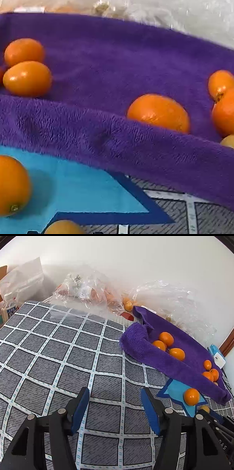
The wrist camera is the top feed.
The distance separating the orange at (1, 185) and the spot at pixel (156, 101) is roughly 10.3 centimeters.
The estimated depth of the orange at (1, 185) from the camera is 11.0 centimeters.
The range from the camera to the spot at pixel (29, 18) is 30.4 centimeters.
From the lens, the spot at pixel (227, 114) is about 17.8 centimeters away.
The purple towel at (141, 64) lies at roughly 27.3 centimeters from the camera.
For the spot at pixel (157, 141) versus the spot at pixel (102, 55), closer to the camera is the spot at pixel (157, 141).
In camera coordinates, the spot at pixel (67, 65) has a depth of 25.1 centimeters.
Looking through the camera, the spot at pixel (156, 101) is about 15.5 centimeters away.
